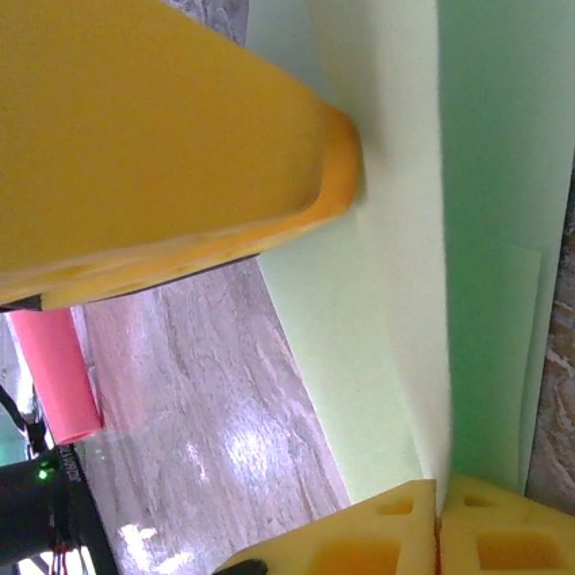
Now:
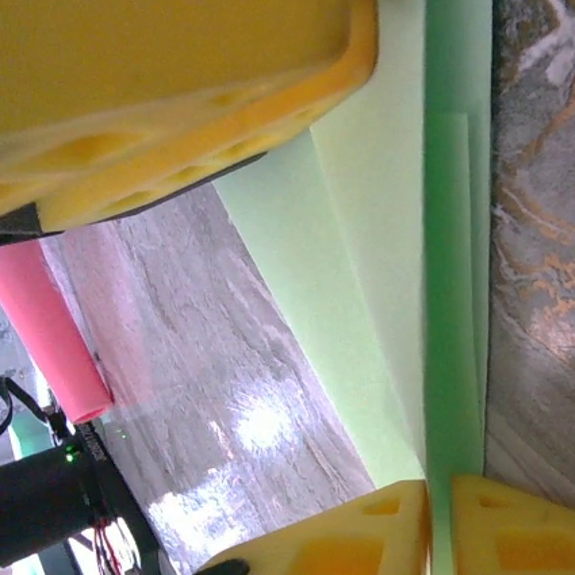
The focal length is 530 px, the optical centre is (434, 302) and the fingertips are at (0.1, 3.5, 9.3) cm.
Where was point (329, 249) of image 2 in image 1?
[367, 339]
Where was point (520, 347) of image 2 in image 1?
[566, 494]
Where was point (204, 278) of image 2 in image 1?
[232, 336]
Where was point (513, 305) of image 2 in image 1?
[565, 453]
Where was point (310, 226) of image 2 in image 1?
[352, 318]
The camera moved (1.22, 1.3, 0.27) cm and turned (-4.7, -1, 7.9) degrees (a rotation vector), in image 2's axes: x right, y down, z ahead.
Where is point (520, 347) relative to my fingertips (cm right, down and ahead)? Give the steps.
Same point in image 1: (566, 494)
Lens distortion: small
Corrected for the turn = (566, 494) rotated by (4.7, 1, -7.9) degrees = (594, 427)
Shift in y = 427 - 347 = 80 px
Pixels from centre = 427 - 302 = 125 px
Depth = (focal length × move down - pixels from centre × move ahead) / shift = (530 × 1.3 - 125 × 0.27) / 80 = (689 - 33.75) / 80 = 655.25 / 80 = 8.2 cm
Right of the camera = (x - centre x) × depth / focal length = (520 - 434) × 8.2 / 530 = 1.3 cm
Down from the camera = (y - centre y) × depth / focal length = (347 - 302) × 8.2 / 530 = 0.7 cm
Offset = (right, down, depth) - fingertips = (1.3, 0.7, 8.2) - (0.1, 3.5, 9.3) = (1.2, -2.8, -1.1) cm
Between the fingers? no
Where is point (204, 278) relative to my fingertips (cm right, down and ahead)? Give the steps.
Same point in image 1: (232, 336)
Lens distortion: small
Corrected for the turn = (232, 336) rotated by (4.7, 1, -7.9) degrees = (247, 319)
Shift in x = 247 - 204 = 43 px
Pixels from centre = 247 - 434 = -187 px
Depth = (focal length × move right - pixels from centre × move ahead) / shift = (530 × 1.22 - (-187) × 0.27) / 43 = (646.6 - (-50.49)) / 43 = 697.09 / 43 = 16.2 cm
Right of the camera = (x - centre x) × depth / focal length = (204 - 434) × 16.2 / 530 = -7.0 cm
Down from the camera = (y - centre y) × depth / focal length = (278 - 302) × 16.2 / 530 = -0.7 cm
Offset = (right, down, depth) - fingertips = (-7.0, -0.7, 16.2) - (0.1, 3.5, 9.3) = (-7.1, -4.2, 6.9) cm
Between the fingers? no
